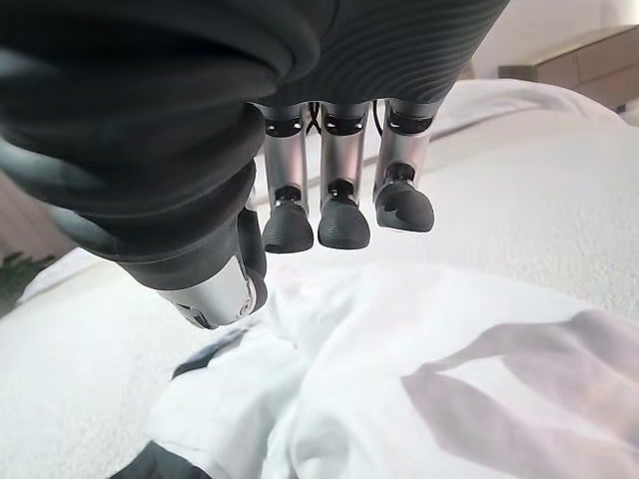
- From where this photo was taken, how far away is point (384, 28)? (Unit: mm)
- 71 millimetres.
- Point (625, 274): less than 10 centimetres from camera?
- No.
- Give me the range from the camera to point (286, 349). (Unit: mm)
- 322 millimetres.
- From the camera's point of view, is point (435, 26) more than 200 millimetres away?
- No.
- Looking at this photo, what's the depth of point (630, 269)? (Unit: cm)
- 24.8 centimetres.
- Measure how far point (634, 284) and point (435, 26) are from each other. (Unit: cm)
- 28.6 centimetres.
